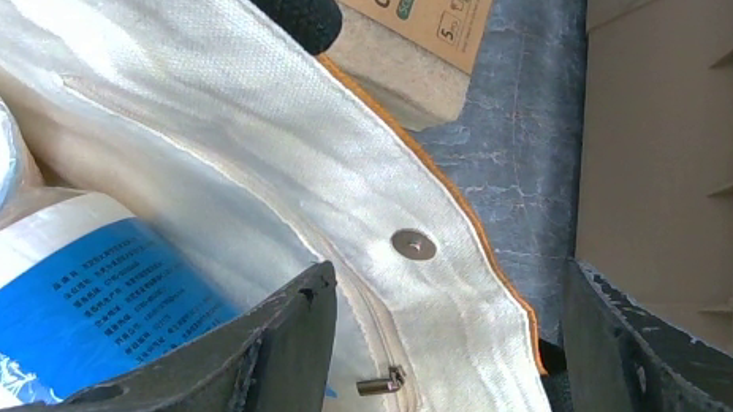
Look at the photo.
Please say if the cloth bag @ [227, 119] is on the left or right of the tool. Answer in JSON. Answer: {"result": "left"}
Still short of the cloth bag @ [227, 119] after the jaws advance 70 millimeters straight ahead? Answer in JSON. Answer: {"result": false}
